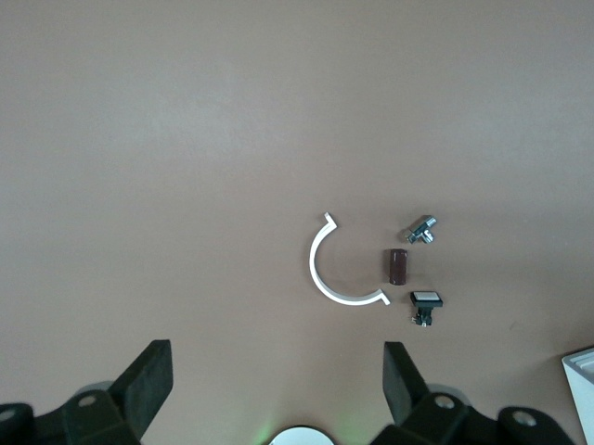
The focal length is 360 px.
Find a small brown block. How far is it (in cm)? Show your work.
Location: (399, 255)
Opposite edges: (398, 248), (398, 285)
Span in the image = 285 − 248 = 37 px
Actual span ≈ 6.5 cm
Distance = focal length × actual span / span in the image = 360 × 6.5 / 37 = 63.2 cm
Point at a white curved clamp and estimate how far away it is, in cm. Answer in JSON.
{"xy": [376, 296], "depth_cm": 65.3}
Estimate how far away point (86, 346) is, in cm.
71.9
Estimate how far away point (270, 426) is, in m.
0.73
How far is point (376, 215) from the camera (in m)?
0.64
